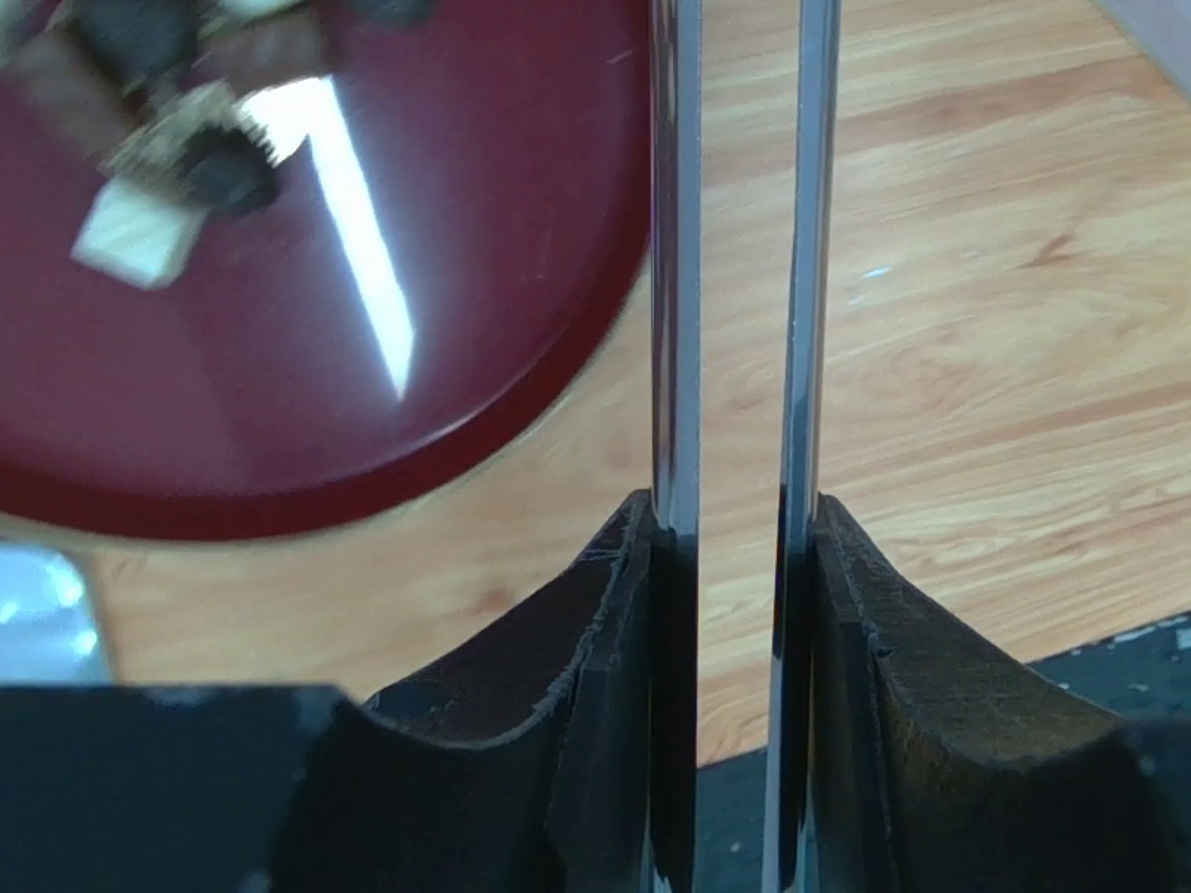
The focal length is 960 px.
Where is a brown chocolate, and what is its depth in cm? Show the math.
Location: (71, 93)
Endpoints: (43, 120), (99, 69)
Apparent size = sqrt((99 - 43)**2 + (120 - 69)**2) = 76 px
Actual size ~ 2.2 cm
Distance = focal length * actual size / apparent size = 960 * 2.2 / 76 = 27.8 cm
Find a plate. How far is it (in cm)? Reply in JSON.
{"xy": [243, 404], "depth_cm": 33.3}
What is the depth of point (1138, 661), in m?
0.481
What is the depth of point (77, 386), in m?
0.318
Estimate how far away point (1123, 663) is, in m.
0.479
